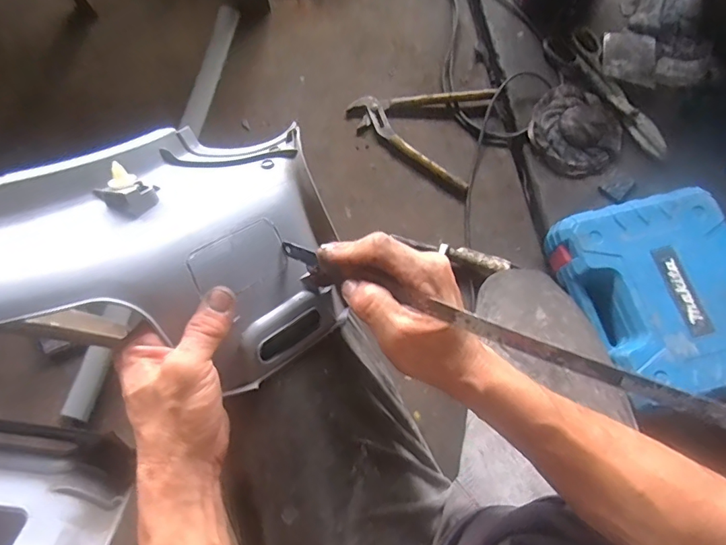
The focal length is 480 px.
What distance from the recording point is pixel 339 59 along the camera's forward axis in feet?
2.73

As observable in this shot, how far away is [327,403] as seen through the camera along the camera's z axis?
35.1 centimetres

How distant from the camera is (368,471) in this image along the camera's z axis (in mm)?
351

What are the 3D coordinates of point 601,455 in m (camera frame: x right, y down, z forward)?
(0.154, 0.118, 0.312)

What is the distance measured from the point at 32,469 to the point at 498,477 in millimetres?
347

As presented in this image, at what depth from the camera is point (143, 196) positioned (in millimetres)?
320

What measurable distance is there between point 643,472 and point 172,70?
926 mm

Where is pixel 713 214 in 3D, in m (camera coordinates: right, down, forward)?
(0.483, -0.080, 0.663)

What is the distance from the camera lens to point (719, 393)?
593mm

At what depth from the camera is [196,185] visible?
34.8 centimetres

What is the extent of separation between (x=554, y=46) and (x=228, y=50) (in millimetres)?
563

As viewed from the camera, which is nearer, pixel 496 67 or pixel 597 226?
pixel 597 226

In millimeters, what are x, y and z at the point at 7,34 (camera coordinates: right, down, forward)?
(-617, -411, 835)

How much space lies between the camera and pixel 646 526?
1.019 feet

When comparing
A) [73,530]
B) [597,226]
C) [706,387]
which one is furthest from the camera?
[597,226]

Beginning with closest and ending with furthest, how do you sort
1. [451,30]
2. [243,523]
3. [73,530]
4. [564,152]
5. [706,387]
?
[73,530], [243,523], [706,387], [564,152], [451,30]

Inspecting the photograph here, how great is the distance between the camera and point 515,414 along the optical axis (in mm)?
318

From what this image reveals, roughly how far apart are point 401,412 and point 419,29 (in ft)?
2.33

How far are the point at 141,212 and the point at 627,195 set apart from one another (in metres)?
0.69

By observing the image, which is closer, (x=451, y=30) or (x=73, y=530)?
(x=73, y=530)

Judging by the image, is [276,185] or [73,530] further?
[276,185]

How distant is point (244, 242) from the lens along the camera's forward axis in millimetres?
330

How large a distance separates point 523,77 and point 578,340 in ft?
1.65
